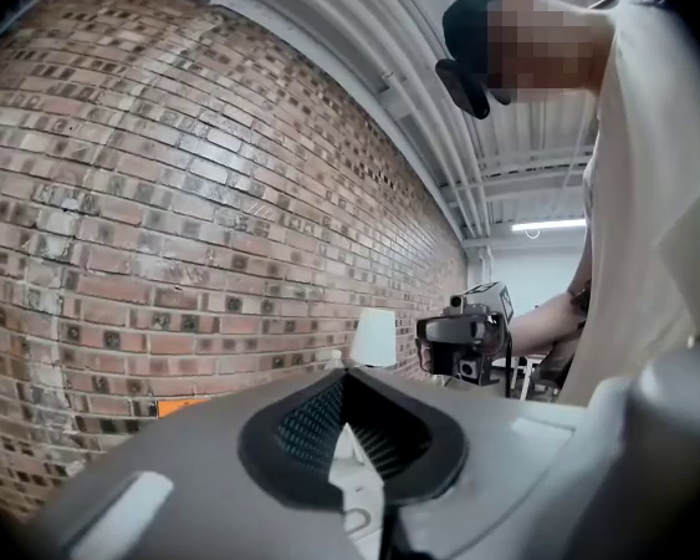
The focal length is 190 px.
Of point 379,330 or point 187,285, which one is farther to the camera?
point 379,330

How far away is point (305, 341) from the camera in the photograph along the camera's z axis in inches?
27.08

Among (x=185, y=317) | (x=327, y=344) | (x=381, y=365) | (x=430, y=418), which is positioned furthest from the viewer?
(x=327, y=344)

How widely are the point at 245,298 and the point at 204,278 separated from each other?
135 mm

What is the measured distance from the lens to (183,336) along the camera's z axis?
0.385 meters

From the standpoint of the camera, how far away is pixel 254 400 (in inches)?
2.54

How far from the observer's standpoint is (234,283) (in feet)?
1.640

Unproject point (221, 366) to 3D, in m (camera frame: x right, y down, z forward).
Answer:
(-0.376, 0.258, 0.456)

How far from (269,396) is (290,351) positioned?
63.2 centimetres

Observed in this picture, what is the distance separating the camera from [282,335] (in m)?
0.617

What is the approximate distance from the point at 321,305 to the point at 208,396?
1.682 ft

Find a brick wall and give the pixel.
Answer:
(188, 209)

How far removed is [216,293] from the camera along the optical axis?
0.461 m

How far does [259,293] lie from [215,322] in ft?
0.529

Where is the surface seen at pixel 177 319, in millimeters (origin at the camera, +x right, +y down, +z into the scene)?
(-452, 104, 376)

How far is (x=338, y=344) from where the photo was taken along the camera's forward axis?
82.9 centimetres

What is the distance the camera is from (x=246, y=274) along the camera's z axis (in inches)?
20.85

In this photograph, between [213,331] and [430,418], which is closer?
[430,418]
